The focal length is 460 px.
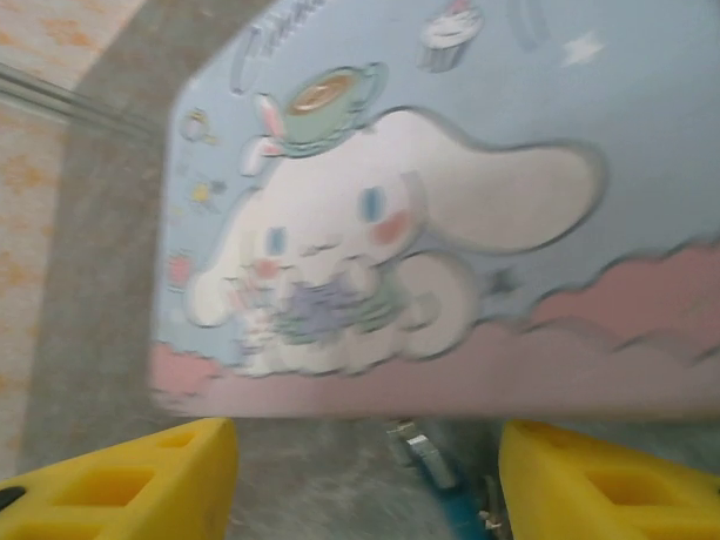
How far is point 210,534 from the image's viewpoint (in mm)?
82

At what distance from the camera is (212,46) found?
35.2cm

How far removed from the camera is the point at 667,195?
0.068m

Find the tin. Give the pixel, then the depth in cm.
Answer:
[457, 201], 9.0 cm

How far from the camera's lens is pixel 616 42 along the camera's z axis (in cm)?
7.5

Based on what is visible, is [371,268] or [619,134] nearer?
[619,134]

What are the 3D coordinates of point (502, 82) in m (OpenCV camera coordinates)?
(0.027, -0.036, 0.087)

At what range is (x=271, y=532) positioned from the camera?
22.2 centimetres

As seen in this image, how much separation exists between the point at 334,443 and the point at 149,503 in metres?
0.149

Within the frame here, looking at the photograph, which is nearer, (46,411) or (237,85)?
(237,85)

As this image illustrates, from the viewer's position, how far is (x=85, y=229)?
1.627 ft

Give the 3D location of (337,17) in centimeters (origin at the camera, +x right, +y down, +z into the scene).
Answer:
(-0.6, -6.7, 12.1)

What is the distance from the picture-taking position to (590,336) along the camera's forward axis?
0.073m

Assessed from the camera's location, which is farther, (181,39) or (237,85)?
(181,39)

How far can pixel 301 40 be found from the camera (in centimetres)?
13.0

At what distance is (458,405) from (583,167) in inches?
1.86

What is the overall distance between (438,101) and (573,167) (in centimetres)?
3.3

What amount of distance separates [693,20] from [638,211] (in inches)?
1.17

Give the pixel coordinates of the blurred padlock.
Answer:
(448, 497)
